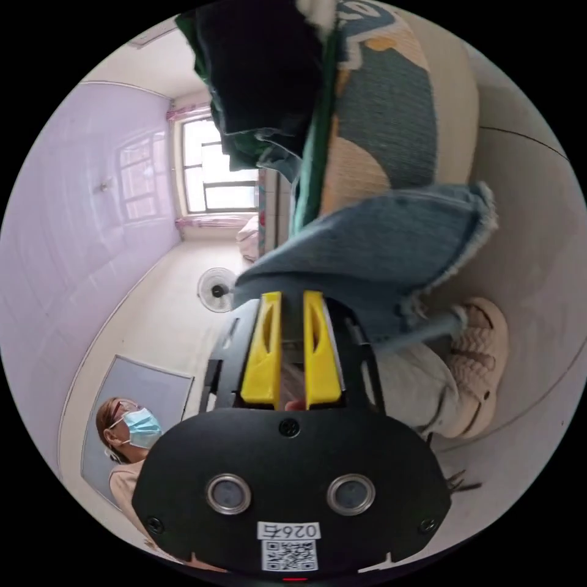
Which is the more distant of the spot at (296, 416) and the spot at (222, 277)? Tell me briefly. Answer: The spot at (222, 277) is further.
Estimate the distance between the camera and the spot at (293, 417). Tell me briefly. Answer: The depth is 1.8 in.
Calculate the distance from the spot at (293, 417) to the spot at (222, 277). Tell me briefly. Answer: 79.5 in
